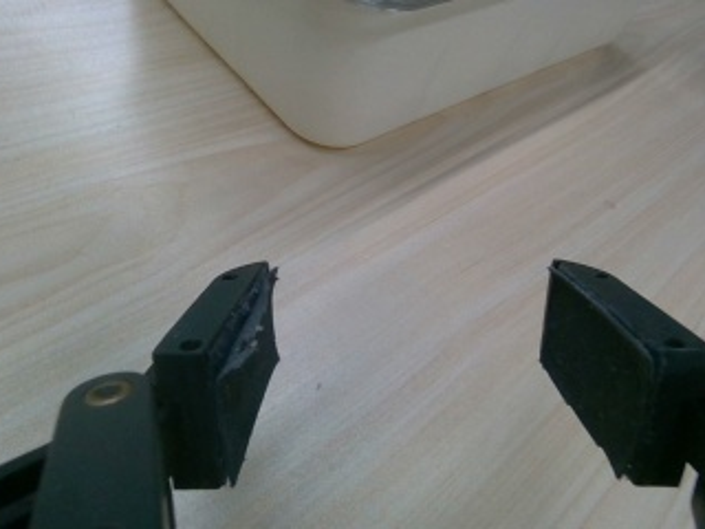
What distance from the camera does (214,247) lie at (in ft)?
0.565

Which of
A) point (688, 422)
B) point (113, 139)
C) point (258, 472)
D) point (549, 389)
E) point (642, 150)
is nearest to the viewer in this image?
point (688, 422)

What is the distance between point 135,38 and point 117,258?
4.94 inches

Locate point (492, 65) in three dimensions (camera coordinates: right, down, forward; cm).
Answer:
(6.9, -9.7, 23.1)

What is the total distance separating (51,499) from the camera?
50 mm

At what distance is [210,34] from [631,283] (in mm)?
223

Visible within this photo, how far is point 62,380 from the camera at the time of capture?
5.41 inches

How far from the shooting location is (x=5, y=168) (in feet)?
0.565

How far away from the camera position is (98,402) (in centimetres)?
6.6

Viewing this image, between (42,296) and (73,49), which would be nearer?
(42,296)

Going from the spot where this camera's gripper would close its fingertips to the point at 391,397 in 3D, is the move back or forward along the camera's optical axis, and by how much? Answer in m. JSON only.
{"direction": "forward", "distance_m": 0.042}

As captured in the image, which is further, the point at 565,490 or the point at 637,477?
the point at 565,490

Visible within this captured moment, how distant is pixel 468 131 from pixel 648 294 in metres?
0.114

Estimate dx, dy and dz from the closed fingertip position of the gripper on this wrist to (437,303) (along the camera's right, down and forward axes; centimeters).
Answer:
(2.0, 0.7, 6.6)

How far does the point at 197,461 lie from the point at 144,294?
0.098 meters

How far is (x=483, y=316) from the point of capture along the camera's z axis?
18.1 centimetres

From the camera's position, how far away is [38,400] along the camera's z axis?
13.3cm

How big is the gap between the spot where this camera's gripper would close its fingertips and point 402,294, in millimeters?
66

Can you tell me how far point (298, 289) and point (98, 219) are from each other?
74 mm

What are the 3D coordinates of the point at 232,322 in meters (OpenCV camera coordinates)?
(-0.020, 0.010, 0.079)

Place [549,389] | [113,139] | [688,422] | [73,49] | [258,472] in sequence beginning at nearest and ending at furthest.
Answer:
[688,422] → [258,472] → [549,389] → [113,139] → [73,49]

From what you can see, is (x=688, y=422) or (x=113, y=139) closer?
(x=688, y=422)

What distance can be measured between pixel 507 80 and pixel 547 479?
0.669ft

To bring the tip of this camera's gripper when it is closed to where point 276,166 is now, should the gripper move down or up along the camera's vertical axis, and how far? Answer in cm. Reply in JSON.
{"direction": "up", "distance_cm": 4.8}

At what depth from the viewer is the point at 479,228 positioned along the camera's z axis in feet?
0.675

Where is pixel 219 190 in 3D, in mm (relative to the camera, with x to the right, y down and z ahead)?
(-51, -29, 187)

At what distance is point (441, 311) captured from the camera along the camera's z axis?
0.178 m
